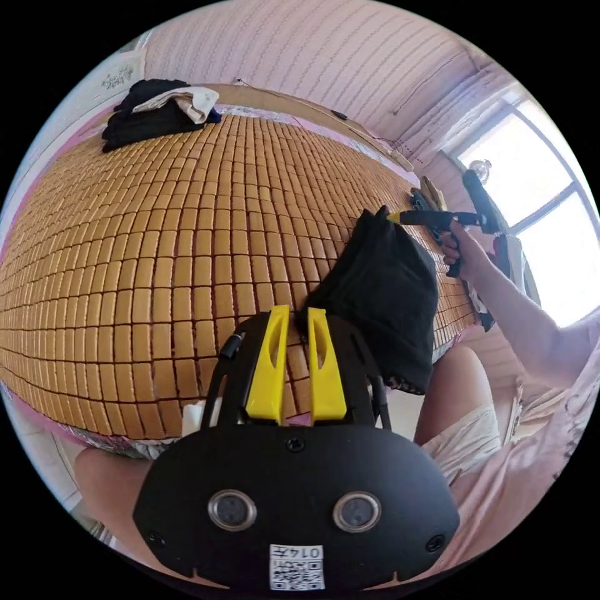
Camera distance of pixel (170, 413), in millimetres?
About 130 millimetres
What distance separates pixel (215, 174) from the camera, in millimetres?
About 249 millimetres
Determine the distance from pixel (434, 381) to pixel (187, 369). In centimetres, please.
About 54.7 centimetres
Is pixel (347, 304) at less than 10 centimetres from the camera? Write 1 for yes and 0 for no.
0
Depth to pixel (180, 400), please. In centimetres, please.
About 14.0 centimetres
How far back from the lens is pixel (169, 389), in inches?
About 5.5 inches
